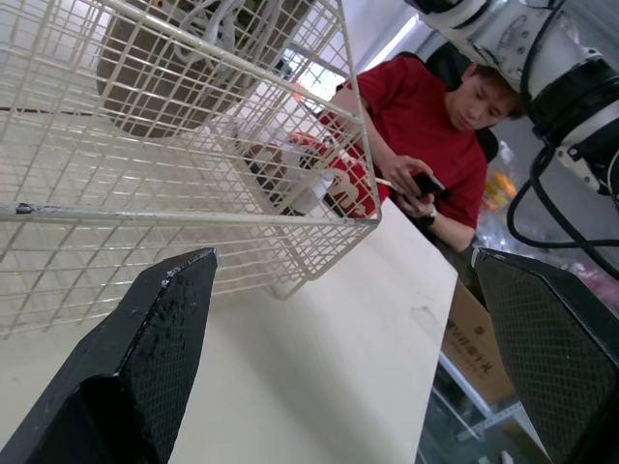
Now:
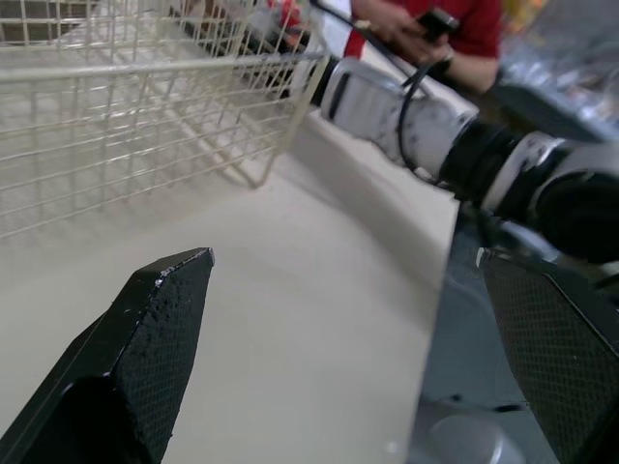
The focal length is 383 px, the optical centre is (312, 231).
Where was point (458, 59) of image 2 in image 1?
[441, 218]
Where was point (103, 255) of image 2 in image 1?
hidden
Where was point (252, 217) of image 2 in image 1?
[277, 333]
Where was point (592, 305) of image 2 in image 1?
on the gripper
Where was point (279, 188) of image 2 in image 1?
[300, 311]
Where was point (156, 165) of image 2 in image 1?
hidden
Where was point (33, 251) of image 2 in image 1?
hidden
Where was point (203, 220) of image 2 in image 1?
[238, 327]
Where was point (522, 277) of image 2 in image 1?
on the gripper
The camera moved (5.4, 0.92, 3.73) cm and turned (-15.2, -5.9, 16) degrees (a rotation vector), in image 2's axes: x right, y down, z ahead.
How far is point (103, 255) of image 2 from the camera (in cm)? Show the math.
In image 1: hidden, so can't triangulate
Depth ~ 19.1 cm
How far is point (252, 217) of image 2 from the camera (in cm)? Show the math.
In image 1: (277, 333)
Lens distortion: small
With the camera's turn undone = (277, 333) rotated by (15.2, 5.9, -16) degrees = (331, 230)
Shift in x = 331 - 252 = 79 px
Pixels from centre = 331 - 312 = 19 px
Depth = (focal length * move right - pixels from centre * move ahead) / shift = (383 * 5.4 - 19 * 3.73) / 79 = (2068.2 - 70.87) / 79 = 1997.33 / 79 = 25.3 cm
